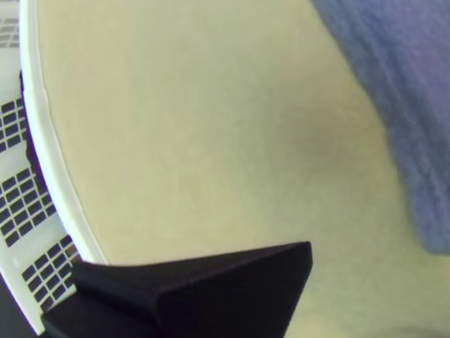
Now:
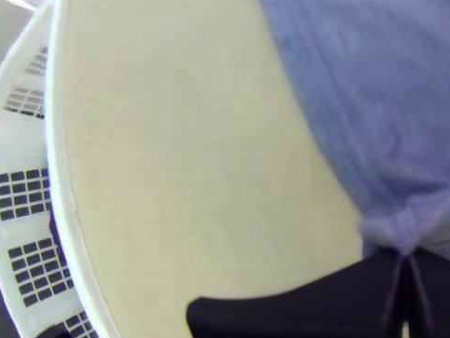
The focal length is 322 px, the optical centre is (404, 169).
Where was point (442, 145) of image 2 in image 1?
out of view
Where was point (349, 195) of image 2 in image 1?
[331, 35]
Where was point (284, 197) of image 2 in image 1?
[264, 41]
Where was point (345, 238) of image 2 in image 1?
[325, 81]
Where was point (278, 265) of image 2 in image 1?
[253, 116]
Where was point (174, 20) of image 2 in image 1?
out of view
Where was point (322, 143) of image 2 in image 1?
out of view
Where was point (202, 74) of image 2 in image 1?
out of view
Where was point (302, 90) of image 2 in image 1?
out of view
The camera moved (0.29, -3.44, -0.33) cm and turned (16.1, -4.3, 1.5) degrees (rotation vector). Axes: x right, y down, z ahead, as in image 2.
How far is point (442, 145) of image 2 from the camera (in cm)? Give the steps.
Match in image 1: out of view, so can't triangulate
Depth by eye ≈ 15.9 cm
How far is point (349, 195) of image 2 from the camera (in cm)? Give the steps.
Match in image 1: (331, 35)
Lens distortion: too large to triangulate
Depth by eye ≈ 16.0 cm
